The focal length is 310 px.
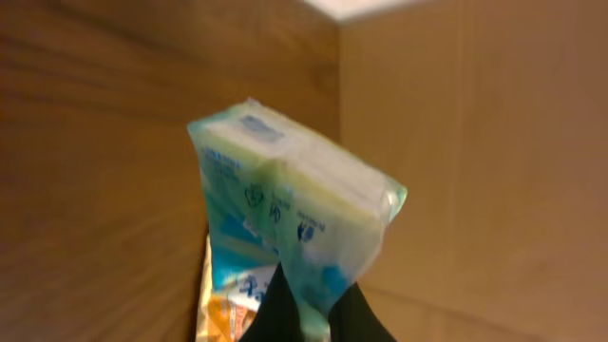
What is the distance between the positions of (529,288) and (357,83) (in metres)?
0.348

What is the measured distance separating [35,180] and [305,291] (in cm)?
18.8

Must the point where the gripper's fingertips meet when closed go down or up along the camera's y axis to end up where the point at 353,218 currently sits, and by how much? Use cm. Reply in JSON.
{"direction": "up", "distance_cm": 2.4}

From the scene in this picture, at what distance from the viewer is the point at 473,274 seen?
0.404m

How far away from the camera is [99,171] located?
204mm

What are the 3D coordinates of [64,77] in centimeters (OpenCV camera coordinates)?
(-14.5, -5.6, 18.6)

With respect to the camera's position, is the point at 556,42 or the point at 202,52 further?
the point at 556,42

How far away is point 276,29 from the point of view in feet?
1.133

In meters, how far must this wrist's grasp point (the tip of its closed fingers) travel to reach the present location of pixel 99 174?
0.176

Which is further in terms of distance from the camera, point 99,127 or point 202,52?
point 202,52

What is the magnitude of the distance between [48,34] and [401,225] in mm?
431

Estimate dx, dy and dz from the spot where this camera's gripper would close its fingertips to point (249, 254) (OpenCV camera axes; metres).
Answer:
(-0.016, -0.008, 0.003)

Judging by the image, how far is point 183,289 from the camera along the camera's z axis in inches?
10.23

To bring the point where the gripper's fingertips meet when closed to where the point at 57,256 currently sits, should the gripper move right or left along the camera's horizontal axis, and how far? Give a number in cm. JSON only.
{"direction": "left", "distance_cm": 14.9}

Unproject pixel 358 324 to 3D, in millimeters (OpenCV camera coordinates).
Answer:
(11, 30, 59)

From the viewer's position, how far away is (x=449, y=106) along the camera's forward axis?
40.1 centimetres

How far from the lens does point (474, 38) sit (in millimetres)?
380

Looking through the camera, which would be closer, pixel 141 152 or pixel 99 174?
pixel 99 174

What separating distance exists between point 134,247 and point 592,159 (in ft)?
1.503

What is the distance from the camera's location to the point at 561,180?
1.140 ft

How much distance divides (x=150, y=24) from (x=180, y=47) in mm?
27

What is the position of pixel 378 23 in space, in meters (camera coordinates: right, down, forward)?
(0.111, -0.209, 0.439)

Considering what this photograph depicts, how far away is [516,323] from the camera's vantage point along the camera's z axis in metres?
0.382

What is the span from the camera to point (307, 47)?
39.6 centimetres

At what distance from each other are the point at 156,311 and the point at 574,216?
1.438ft

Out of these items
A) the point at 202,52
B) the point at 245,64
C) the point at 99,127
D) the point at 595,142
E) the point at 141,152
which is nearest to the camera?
the point at 99,127

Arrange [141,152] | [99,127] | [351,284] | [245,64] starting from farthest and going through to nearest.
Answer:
1. [245,64]
2. [141,152]
3. [99,127]
4. [351,284]
